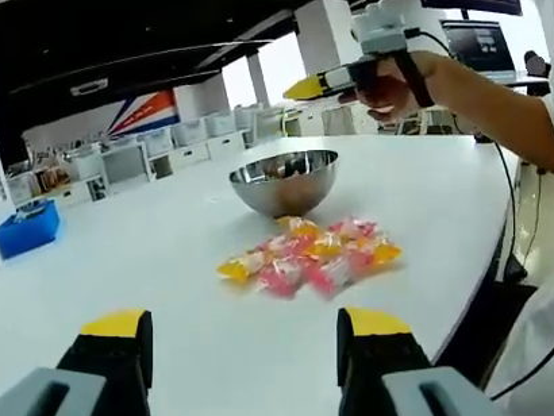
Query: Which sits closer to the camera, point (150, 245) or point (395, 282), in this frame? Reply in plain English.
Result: The nearer to the camera, of point (150, 245) and point (395, 282), is point (395, 282).
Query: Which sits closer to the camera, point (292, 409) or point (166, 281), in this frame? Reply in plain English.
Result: The nearer to the camera, of point (292, 409) and point (166, 281), is point (292, 409).
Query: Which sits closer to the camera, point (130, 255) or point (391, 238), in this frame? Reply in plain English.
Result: The nearer to the camera, of point (130, 255) and point (391, 238), is point (391, 238).
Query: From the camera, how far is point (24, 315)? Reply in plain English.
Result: The estimated depth of point (24, 315) from the camera is 29.4 cm.
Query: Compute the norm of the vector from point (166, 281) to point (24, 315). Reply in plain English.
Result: In the real scene, point (166, 281) and point (24, 315) are separated by 25.9 cm, point to point.
